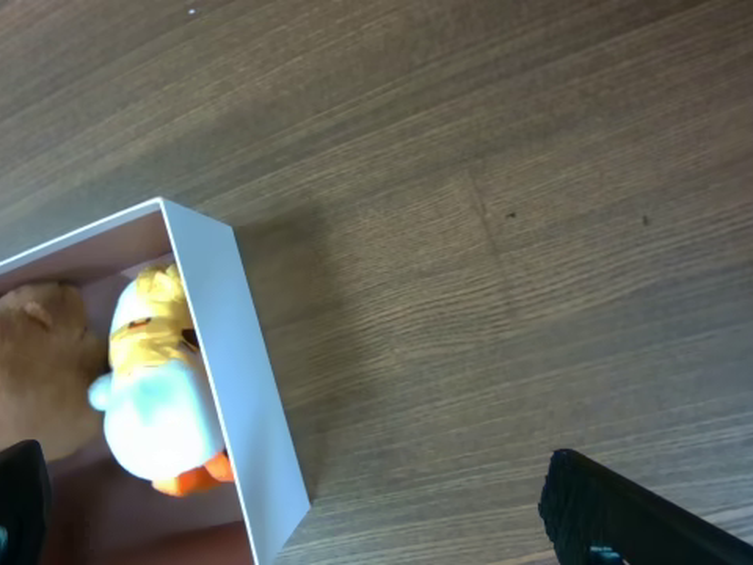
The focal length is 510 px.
Question: How far would my fingertips travel in a straight line to get to the brown plush? (Unit: centimetres)
Answer: ~25.1 cm

